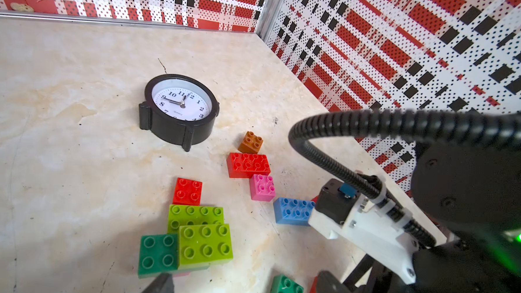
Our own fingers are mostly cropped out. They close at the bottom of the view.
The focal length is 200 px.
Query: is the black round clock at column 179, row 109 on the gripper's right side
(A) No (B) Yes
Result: A
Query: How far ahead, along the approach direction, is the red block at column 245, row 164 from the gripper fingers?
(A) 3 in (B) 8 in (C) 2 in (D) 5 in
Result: B
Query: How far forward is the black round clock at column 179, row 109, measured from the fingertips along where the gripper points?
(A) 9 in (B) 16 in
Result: A
